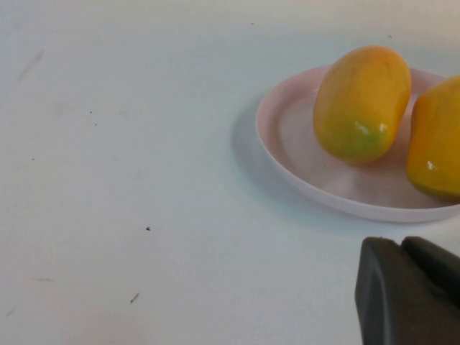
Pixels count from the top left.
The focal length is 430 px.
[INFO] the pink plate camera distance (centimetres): 31
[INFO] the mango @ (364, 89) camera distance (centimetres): 29
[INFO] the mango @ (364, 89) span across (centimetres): 6
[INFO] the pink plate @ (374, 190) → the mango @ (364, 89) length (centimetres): 7
